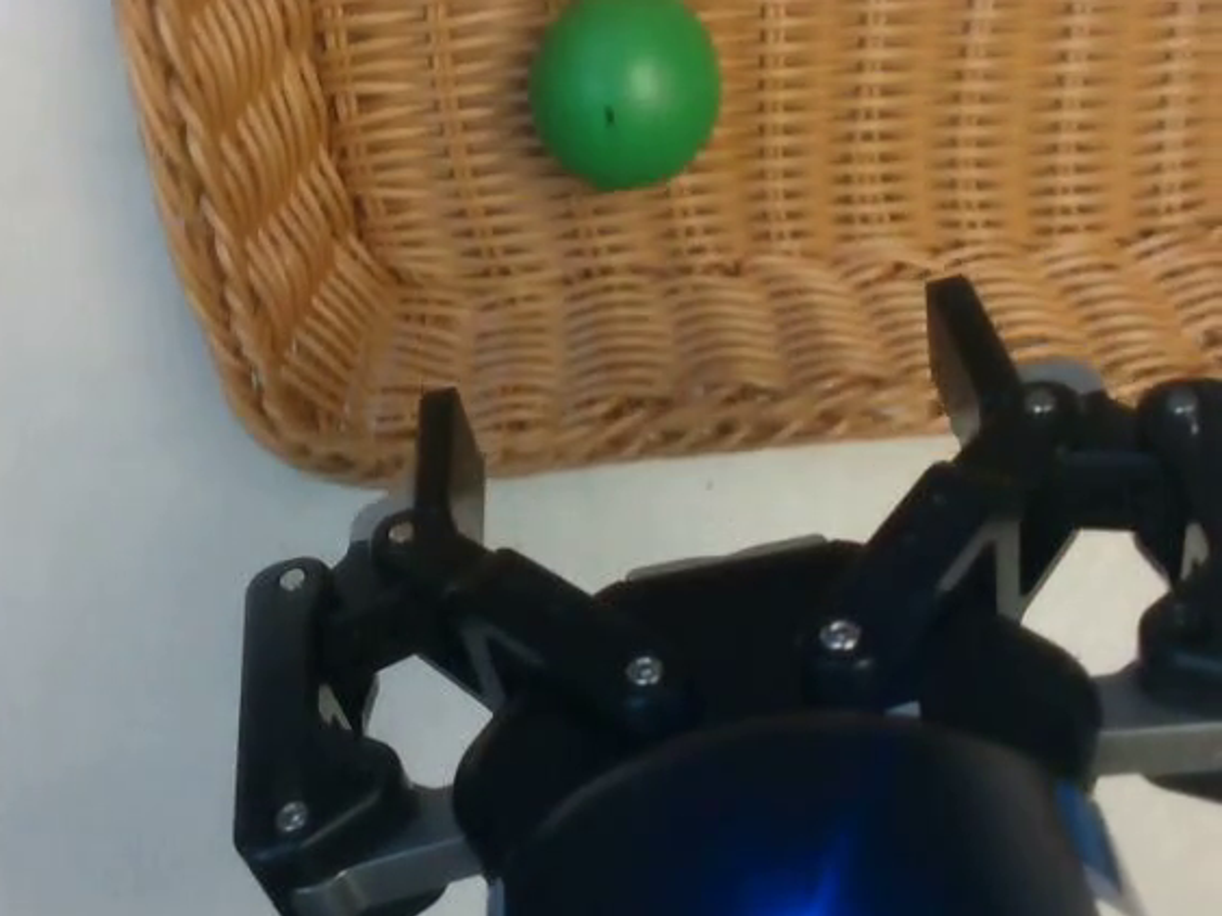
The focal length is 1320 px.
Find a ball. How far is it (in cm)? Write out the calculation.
Location: (626, 70)
Opposite edges: (530, 95), (719, 95)
Size in pixels = 719 - 530 = 189 px
Physical size ≈ 4.5 cm
Distance = focal length · physical size / size in pixels = 1320 · 4.5 / 189 = 31.4 cm
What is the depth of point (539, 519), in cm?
40.4
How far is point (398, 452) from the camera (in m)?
0.325
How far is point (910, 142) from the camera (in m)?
0.332
